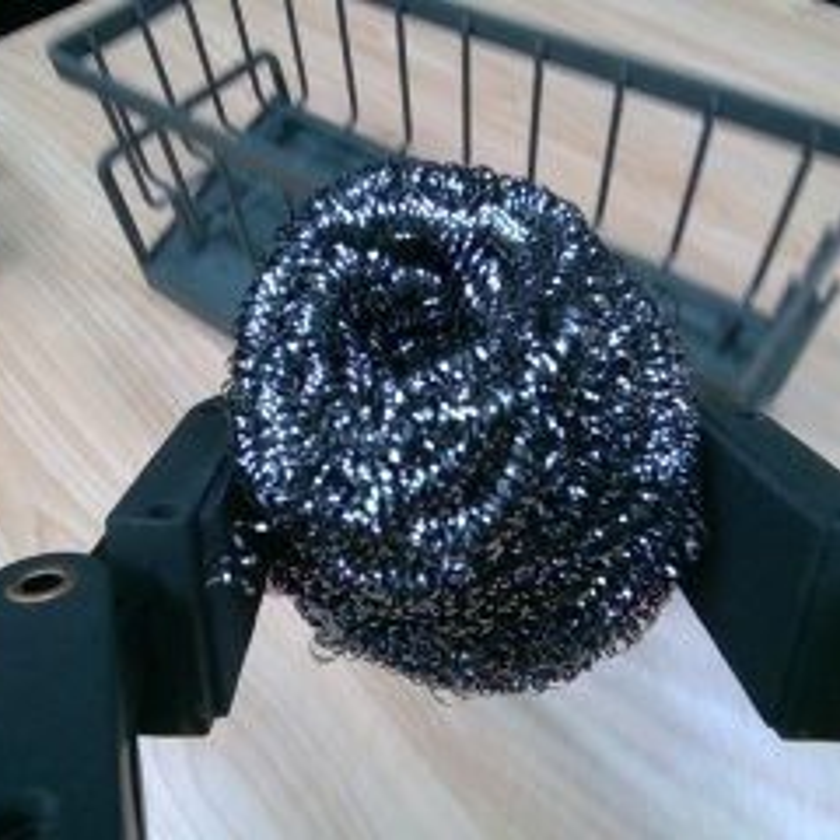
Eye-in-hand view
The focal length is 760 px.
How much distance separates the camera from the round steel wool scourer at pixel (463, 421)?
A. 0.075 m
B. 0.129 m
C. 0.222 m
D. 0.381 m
A

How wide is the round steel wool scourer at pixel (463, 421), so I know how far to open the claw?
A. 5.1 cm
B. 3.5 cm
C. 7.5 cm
A

